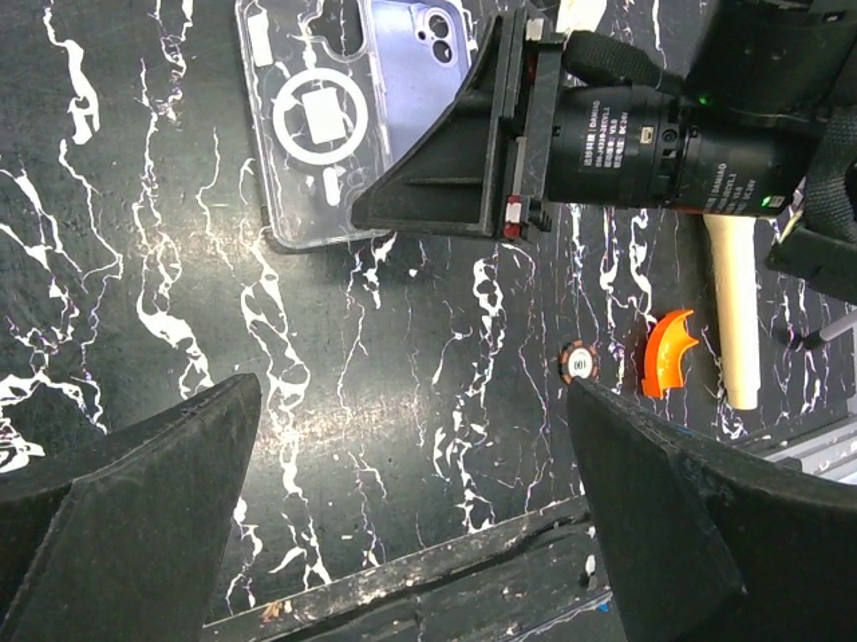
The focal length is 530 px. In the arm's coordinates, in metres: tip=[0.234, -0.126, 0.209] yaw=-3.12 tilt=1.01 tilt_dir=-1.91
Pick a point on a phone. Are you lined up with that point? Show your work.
Phone: pixel (421, 36)
Spot straight below the gripper: (257, 365)
Gap right in the picture ≈ 0.101 m
Gap up in the picture ≈ 0.227 m
Picture right, in the arm's axes = (cos(yaw), sin(yaw)) = (cos(-3.12), sin(-3.12)) = (-1.000, -0.022)
Picture up, in the arm's axes = (-sin(yaw), cos(yaw)) = (0.022, -1.000)
Move = gap right × picture right + gap up × picture up = 0.101 × (-1.000, -0.022) + 0.227 × (0.022, -1.000) = (-0.096, -0.229) m
New position = tip + move = (0.234, -0.126) + (-0.096, -0.229) = (0.138, -0.355) m
Distance to move = √((-0.096)² + (-0.229)²) = 0.248 m
Lined up (within 0.02 m)? 0.248 ≥ 0.02, so no
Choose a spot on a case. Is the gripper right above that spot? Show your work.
Case: pixel (343, 107)
Spot straight below the gripper: (257, 365)
Gap right in the picture ≈ 0.048 m
Gap up in the picture ≈ 0.166 m
Picture right, in the arm's axes = (cos(yaw), sin(yaw)) = (cos(-3.12), sin(-3.12)) = (-1.000, -0.022)
Picture up, in the arm's axes = (-sin(yaw), cos(yaw)) = (0.022, -1.000)
Move = gap right × picture right + gap up × picture up = 0.048 × (-1.000, -0.022) + 0.166 × (0.022, -1.000) = (-0.044, -0.167) m
New position = tip + move = (0.234, -0.126) + (-0.044, -0.167) = (0.190, -0.293) m
Distance to move = √((-0.044)² + (-0.167)²) = 0.173 m
Lined up (within 0.02 m)? 0.173 ≥ 0.02, so no
